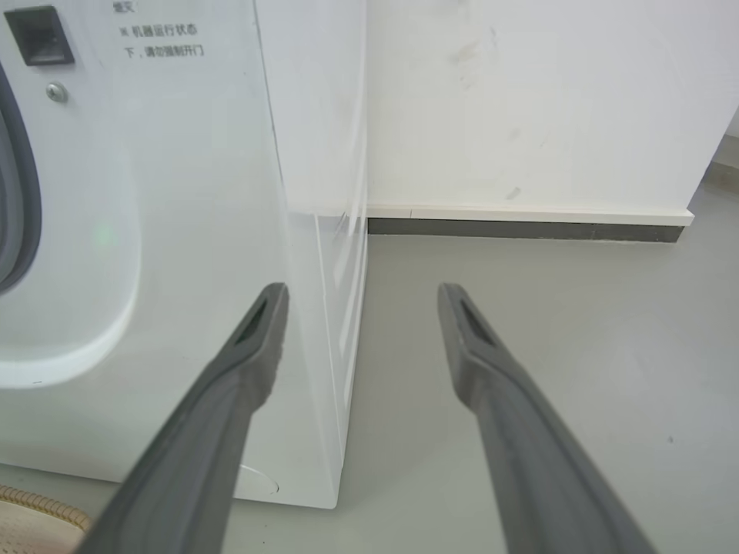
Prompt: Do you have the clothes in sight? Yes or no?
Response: No

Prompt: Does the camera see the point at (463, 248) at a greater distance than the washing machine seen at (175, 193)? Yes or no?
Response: Yes

